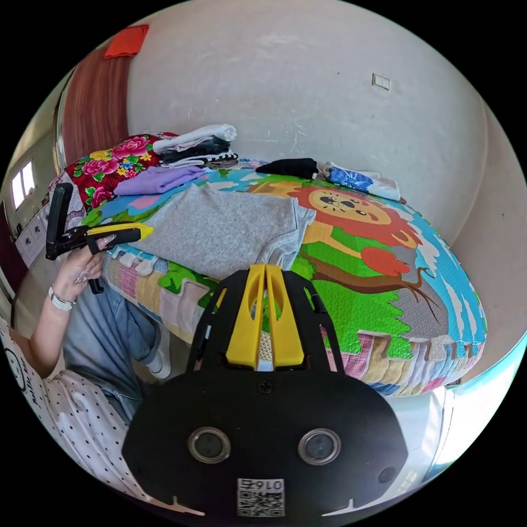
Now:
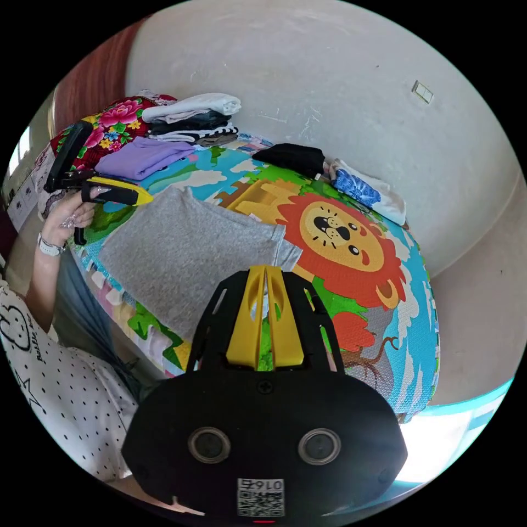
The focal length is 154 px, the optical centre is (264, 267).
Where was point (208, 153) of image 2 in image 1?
[217, 173]
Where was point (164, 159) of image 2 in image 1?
[180, 178]
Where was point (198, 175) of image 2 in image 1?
[214, 184]
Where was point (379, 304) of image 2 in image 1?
[399, 244]
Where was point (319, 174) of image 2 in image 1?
[315, 174]
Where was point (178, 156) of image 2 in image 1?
[191, 176]
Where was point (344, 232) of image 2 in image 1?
[348, 203]
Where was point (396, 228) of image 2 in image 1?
[394, 203]
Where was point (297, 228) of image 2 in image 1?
[307, 202]
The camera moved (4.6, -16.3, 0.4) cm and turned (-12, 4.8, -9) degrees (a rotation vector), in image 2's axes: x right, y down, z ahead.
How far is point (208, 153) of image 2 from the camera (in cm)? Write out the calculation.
In image 1: (217, 173)
Lens distortion: too large to triangulate
Depth ≈ 60.9 cm
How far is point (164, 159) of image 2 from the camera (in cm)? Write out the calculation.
In image 1: (180, 178)
Lens distortion: too large to triangulate
Depth ≈ 46.4 cm
